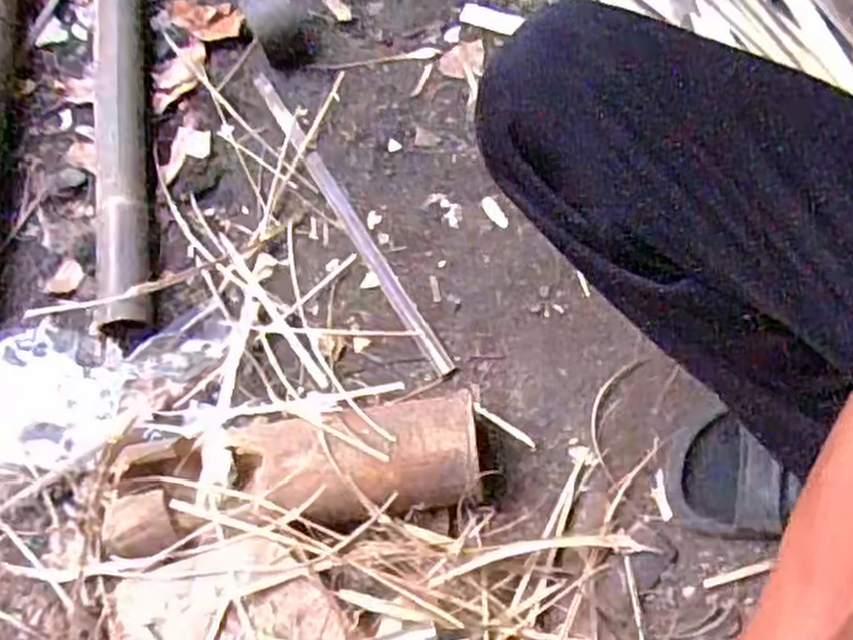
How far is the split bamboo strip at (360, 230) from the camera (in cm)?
74.0
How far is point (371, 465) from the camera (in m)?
0.566
